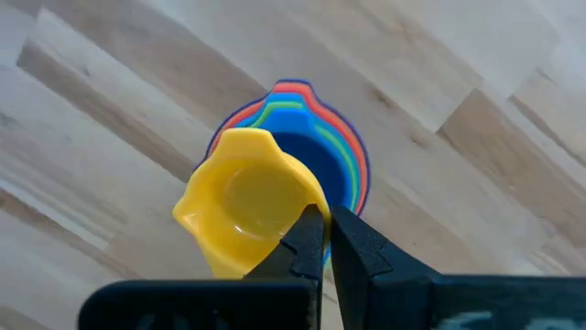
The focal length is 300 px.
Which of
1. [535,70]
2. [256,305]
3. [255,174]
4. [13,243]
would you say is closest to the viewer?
[256,305]

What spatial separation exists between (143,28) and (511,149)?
0.253 m

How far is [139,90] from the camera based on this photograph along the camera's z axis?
0.196 metres

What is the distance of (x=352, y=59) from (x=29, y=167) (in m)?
0.240

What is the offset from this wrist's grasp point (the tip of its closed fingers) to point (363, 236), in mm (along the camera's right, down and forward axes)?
(6, 0, -31)

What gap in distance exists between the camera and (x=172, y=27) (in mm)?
186

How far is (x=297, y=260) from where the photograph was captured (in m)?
0.064

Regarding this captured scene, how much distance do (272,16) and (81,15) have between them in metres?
0.122

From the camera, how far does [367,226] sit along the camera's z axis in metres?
0.085

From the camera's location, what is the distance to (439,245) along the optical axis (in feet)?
0.710

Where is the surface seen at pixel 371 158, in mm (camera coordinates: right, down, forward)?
(49, -5, 202)

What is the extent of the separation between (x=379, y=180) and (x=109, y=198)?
0.196 meters

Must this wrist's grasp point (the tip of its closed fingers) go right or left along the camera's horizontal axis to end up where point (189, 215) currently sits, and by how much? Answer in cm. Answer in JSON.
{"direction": "left", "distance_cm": 5.2}

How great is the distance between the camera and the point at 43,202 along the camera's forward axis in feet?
0.720

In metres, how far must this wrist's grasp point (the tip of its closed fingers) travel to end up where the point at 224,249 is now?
0.044

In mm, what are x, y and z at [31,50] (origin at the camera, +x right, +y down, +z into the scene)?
(-175, -75, 193)

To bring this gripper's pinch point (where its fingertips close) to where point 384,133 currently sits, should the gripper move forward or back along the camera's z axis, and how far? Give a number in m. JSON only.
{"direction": "forward", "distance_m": 0.088}

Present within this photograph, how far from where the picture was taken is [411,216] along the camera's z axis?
0.212 metres

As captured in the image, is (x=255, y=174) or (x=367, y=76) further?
(x=367, y=76)

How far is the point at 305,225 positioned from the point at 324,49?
0.448 feet

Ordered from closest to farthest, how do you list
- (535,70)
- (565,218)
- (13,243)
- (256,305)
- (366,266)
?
(256,305) < (366,266) < (535,70) < (565,218) < (13,243)

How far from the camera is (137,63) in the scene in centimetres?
19.2

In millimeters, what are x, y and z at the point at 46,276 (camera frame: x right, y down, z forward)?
(-203, 89, 236)

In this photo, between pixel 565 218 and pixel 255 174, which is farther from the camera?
pixel 565 218

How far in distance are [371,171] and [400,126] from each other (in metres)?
0.036

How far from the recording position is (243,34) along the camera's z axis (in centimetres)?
18.5

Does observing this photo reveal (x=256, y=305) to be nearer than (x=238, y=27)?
Yes
